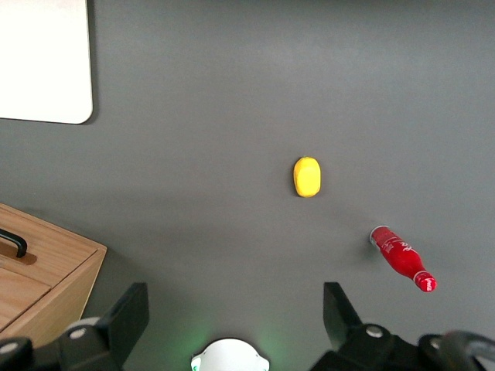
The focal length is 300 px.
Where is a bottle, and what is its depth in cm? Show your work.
Location: (397, 251)
Edges: (394, 268), (413, 249)
Size in the image = √((413 - 394)² + (268 - 249)²) = 27 px
True size ≈ 4.8 cm
Depth = focal length · true size / size in the image = 300 · 4.8 / 27 = 53.3 cm
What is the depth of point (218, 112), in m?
0.576
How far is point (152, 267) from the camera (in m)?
0.659
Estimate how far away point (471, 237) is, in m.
0.647
